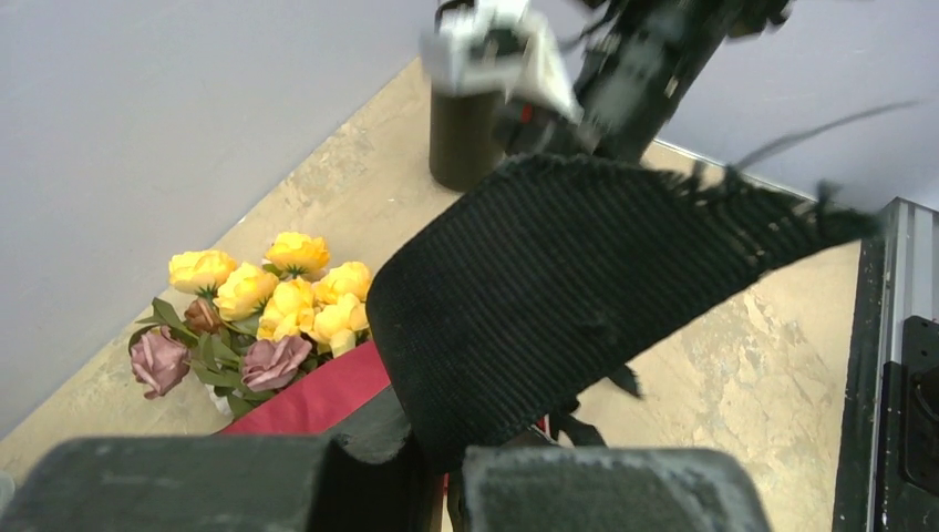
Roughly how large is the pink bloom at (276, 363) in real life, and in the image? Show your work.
Physical size: about 4.5 cm
Endpoints: (243, 368), (304, 359)
Apparent size = sqrt((304 - 243)^2 + (368 - 359)^2) = 62 px
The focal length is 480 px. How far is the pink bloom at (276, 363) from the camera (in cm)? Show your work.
Depth = focal length * physical size / apparent size = 480 * 4.5 / 62 = 34.8 cm
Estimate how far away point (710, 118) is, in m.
0.695
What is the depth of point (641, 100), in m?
0.253
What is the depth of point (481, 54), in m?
0.214
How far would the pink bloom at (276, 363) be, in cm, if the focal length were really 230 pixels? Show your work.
Depth = focal length * physical size / apparent size = 230 * 4.5 / 62 = 16.7 cm
